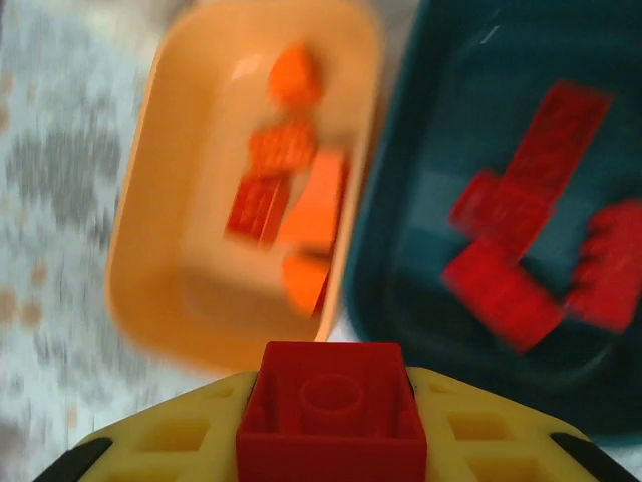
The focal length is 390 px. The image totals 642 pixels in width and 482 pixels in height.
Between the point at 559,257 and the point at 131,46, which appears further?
the point at 131,46

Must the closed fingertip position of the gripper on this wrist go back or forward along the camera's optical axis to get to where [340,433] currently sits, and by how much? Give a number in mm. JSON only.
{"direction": "back", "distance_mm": 29}

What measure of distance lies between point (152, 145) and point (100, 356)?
0.637ft

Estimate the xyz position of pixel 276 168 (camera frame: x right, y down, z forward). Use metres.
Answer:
(-0.034, -0.052, 0.281)

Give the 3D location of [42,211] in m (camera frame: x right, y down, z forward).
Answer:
(-0.278, -0.029, 0.383)

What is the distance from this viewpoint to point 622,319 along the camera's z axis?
0.645ft

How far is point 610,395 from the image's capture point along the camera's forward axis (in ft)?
0.666

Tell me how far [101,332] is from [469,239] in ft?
1.029

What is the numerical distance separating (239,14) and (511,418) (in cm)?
29.0

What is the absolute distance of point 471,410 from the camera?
0.068 meters

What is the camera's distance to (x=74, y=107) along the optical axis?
386 millimetres

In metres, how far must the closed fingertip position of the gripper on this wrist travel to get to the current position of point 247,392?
0.024

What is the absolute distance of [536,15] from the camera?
0.239 meters

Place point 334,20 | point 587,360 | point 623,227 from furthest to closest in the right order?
1. point 334,20
2. point 587,360
3. point 623,227

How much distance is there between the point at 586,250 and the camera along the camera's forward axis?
0.223m

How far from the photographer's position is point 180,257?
313 millimetres

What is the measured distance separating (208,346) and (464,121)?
0.231 metres

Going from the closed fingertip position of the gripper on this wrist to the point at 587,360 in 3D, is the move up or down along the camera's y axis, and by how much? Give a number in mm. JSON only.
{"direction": "down", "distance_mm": 34}

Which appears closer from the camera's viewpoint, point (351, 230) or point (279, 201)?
point (351, 230)

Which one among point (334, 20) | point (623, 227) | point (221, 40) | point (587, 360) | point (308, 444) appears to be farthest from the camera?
point (221, 40)

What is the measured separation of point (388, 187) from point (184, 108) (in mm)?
172

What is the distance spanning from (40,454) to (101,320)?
133 millimetres

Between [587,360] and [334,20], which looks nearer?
[587,360]

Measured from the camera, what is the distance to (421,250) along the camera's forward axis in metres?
0.260

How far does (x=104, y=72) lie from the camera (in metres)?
0.379

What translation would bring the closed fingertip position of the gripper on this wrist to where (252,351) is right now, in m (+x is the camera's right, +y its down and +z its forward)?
(-0.050, 0.040, 0.173)

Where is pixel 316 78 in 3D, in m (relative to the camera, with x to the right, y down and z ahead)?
(-0.005, -0.118, 0.284)
